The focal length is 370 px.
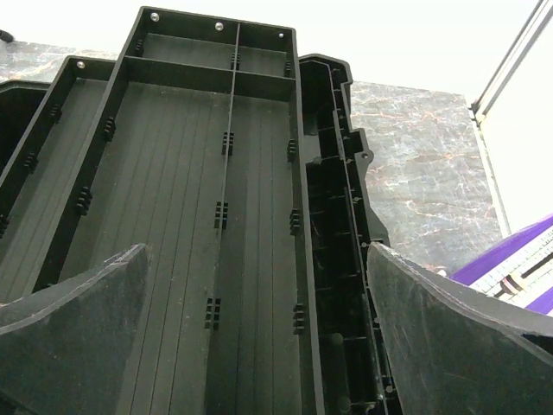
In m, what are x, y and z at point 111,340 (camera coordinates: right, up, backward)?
(-0.050, -0.040, -0.110)

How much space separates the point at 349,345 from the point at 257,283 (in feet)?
0.321

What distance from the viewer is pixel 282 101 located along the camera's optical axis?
34.0cm

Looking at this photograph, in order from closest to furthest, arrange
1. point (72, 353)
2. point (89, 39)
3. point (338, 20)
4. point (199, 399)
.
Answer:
point (72, 353) < point (199, 399) < point (338, 20) < point (89, 39)

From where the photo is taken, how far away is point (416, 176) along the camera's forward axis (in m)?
0.557

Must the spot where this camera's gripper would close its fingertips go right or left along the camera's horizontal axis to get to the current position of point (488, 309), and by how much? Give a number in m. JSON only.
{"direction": "right", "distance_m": 0.054}

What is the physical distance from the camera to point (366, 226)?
0.291m

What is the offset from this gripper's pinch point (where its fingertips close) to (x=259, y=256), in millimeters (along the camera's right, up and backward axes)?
(-4, -15, -104)

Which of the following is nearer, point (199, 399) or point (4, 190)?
point (199, 399)

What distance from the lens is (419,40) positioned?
2.056 ft

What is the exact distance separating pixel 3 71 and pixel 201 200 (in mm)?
623

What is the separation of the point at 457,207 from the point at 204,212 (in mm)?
402

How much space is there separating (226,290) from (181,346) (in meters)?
0.042

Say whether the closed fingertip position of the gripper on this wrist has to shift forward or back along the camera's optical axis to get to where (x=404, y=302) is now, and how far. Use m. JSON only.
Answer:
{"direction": "back", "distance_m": 0.037}

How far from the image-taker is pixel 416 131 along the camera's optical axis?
0.616m

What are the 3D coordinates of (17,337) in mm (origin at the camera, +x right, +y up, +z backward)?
(-49, -24, -67)

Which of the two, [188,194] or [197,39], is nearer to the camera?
[188,194]

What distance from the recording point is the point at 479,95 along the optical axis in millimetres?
689

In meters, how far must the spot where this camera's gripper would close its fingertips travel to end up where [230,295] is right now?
0.095

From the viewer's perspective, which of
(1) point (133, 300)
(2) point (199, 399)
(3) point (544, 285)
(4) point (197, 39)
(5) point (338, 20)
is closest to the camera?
(1) point (133, 300)

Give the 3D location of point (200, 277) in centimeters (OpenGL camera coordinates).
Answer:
(-4.9, -4.5, -23.8)

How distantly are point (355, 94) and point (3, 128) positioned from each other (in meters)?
0.533

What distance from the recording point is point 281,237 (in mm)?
263

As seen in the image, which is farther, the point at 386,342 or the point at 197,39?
the point at 197,39

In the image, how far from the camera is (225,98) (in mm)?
335

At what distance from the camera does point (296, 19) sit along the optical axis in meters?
0.621

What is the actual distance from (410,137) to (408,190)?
0.377ft
